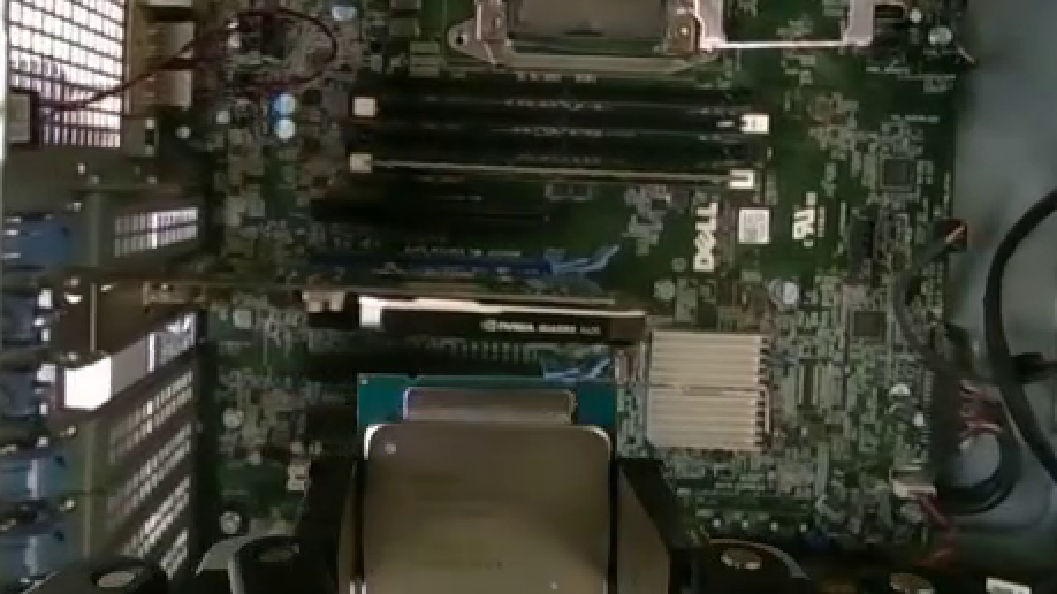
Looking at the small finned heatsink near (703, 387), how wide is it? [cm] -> About 4.5 centimetres
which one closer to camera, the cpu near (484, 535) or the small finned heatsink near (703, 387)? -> The cpu
